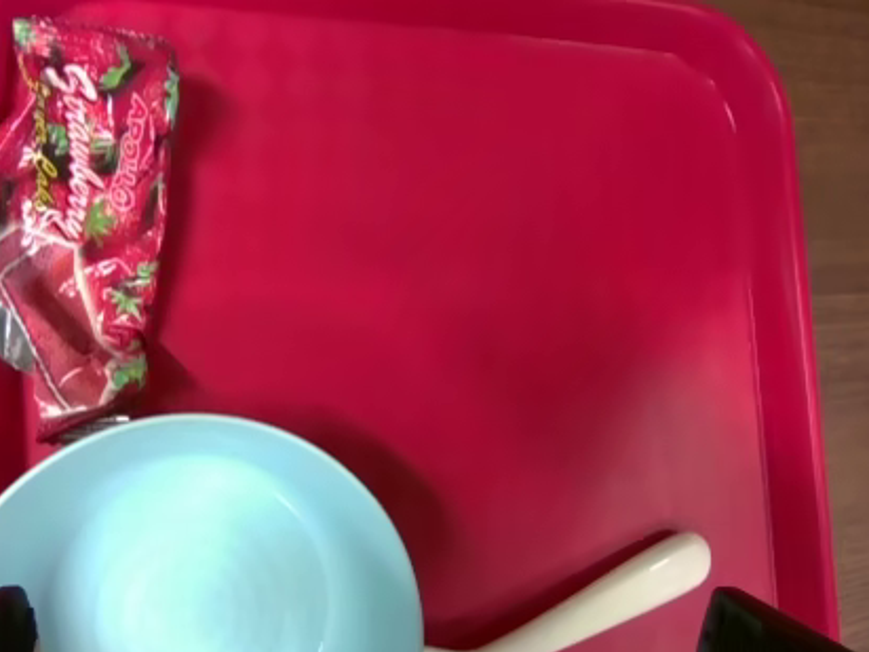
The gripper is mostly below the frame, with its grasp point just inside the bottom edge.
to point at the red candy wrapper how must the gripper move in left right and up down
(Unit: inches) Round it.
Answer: 4 inches left, 1 inch up
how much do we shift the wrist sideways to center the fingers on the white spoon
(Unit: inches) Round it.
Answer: 4 inches right
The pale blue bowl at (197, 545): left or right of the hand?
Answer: Left
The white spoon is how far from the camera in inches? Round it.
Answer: 10 inches
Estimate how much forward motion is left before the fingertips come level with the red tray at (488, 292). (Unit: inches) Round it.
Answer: 7 inches
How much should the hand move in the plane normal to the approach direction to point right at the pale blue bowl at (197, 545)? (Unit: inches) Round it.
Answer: 2 inches left, 3 inches down
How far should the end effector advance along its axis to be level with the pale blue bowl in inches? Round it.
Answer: 4 inches
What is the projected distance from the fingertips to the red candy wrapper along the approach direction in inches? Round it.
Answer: 5 inches
